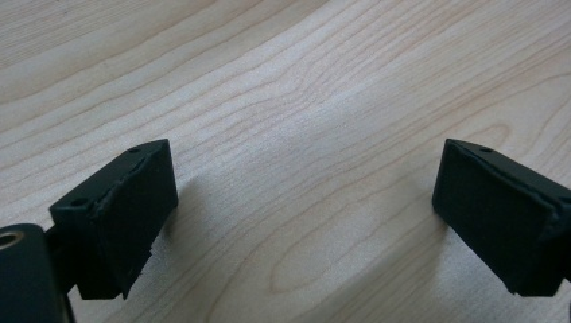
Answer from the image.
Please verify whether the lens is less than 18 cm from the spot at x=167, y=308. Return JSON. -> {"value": true}
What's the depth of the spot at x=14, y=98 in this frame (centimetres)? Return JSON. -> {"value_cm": 11.4}
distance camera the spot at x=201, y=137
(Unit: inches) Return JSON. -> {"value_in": 4.3}
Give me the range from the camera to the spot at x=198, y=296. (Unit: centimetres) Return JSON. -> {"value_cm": 8.9}
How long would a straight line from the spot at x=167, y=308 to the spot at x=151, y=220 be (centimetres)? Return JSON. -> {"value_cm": 3.1}
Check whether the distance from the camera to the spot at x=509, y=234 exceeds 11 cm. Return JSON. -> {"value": false}
